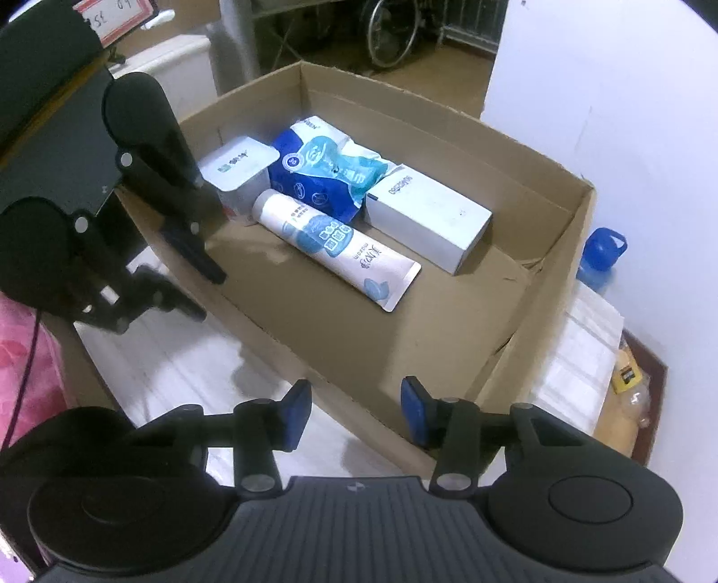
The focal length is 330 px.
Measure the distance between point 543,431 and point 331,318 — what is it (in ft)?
0.65

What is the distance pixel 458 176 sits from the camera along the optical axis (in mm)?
266

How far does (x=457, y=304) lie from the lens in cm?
26.6

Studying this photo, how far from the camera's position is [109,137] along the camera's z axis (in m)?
0.11

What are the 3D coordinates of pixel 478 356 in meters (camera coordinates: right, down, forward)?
(0.094, 0.035, 0.247)

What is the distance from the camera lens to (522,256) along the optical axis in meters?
0.28

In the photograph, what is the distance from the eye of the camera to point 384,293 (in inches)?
10.02

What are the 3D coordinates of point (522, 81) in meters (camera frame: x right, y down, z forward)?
(0.312, -0.429, 0.466)

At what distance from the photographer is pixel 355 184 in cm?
27.6

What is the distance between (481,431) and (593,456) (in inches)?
1.36

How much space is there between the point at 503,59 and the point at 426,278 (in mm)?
523

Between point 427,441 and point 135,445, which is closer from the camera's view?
point 135,445

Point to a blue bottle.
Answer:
[601,256]

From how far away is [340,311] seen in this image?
26.2 centimetres

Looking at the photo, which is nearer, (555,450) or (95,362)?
(555,450)

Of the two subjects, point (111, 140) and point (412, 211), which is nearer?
point (111, 140)

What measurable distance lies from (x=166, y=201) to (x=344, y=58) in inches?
71.75

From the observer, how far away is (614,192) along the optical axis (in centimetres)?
46.9
